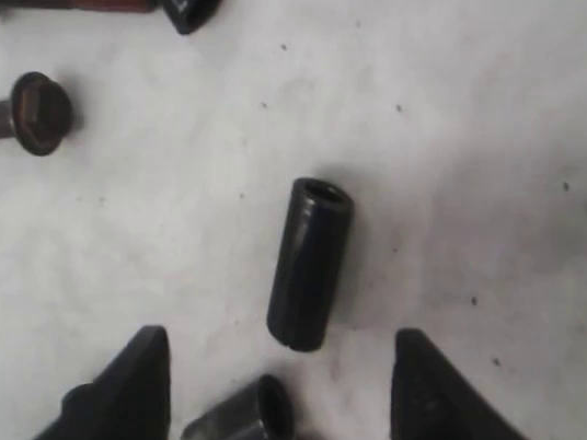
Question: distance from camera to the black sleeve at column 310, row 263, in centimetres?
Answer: 13.5 centimetres

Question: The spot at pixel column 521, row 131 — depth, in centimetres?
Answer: 12.5 centimetres

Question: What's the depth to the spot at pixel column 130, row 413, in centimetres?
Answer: 9.0 centimetres

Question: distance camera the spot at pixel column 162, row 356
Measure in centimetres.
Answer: 10.8 centimetres

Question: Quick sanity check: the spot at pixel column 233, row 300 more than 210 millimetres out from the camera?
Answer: no

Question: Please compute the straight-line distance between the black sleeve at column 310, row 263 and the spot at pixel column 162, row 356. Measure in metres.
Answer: 0.043 metres

